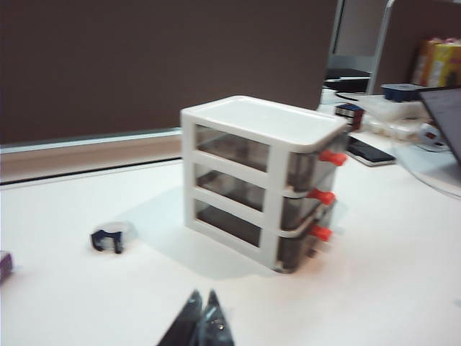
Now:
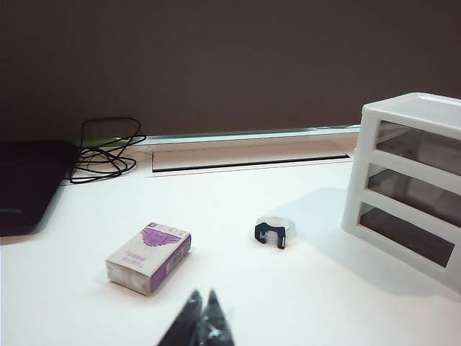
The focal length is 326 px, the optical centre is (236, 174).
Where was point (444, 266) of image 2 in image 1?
[259, 247]
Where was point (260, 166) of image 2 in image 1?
[114, 171]
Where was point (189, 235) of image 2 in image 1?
[8, 254]
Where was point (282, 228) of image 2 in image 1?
[119, 233]
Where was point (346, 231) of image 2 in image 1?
[187, 227]
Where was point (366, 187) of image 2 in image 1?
[196, 184]
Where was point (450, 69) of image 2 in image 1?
[290, 72]
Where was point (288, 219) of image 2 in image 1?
[128, 223]
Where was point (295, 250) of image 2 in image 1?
[133, 252]
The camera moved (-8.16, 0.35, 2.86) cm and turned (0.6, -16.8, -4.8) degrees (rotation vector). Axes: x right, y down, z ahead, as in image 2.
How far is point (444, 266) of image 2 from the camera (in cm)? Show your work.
Same point in image 1: (259, 247)
Lens distortion: small
Corrected for the turn = (259, 247) rotated by (-0.6, 16.8, 4.8) degrees = (353, 261)
Shift in x = 353 - 444 = -91 px
Pixels from centre = 353 - 236 = 117 px
Depth = (focal length * move right - pixels from centre * move ahead) / shift = (326 * (-8.16) - 117 * 2.86) / (-91) = (-2660.16 - 334.62) / (-91) = -2994.78 / (-91) = 32.9 cm
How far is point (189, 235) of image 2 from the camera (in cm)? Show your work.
Same point in image 1: (8, 254)
Lens distortion: small
Corrected for the turn = (8, 254) rotated by (-0.6, 16.8, 4.8) degrees = (124, 233)
Shift in x = 124 - 189 = -65 px
Pixels from centre = 124 - 236 = -112 px
Depth = (focal length * move right - pixels from centre * move ahead) / shift = (326 * (-8.16) - (-112) * 2.86) / (-65) = (-2660.16 - (-320.32)) / (-65) = -2339.84 / (-65) = 36.0 cm
